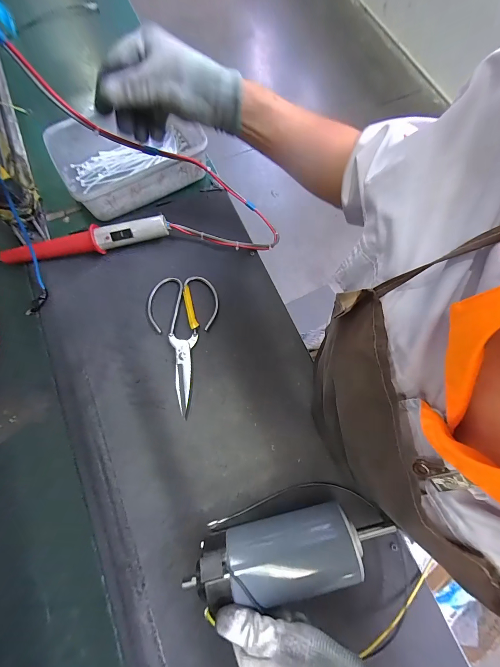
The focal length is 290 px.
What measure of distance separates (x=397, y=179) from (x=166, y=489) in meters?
0.409

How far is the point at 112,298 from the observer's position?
0.435 metres

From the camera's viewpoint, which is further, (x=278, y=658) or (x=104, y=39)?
(x=104, y=39)

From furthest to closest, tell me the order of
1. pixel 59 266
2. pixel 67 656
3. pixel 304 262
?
1. pixel 304 262
2. pixel 59 266
3. pixel 67 656

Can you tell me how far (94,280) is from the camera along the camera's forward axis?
1.454 ft

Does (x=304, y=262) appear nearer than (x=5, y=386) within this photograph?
No

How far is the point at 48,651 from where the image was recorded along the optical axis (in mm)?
324

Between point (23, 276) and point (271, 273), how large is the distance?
3.278 ft

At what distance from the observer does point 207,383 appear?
0.401m

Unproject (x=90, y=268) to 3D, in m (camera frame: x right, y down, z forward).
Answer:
(-0.252, -0.103, 0.449)

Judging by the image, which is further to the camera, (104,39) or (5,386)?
(104,39)

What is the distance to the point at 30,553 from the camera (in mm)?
344

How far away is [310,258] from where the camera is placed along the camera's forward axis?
1315 mm

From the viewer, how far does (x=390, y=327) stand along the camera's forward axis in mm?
219

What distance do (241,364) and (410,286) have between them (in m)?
0.254

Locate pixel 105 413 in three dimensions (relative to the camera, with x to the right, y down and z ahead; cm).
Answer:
(-19.7, 10.8, 38.9)

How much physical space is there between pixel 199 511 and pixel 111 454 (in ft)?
0.448

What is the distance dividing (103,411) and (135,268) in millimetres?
218

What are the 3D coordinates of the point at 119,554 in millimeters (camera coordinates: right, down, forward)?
(-158, 266, 344)

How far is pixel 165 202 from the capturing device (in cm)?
49.2

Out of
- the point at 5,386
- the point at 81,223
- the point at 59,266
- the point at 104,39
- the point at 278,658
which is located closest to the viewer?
the point at 278,658

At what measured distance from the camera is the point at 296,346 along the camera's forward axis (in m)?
0.419

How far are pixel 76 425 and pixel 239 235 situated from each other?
367 millimetres
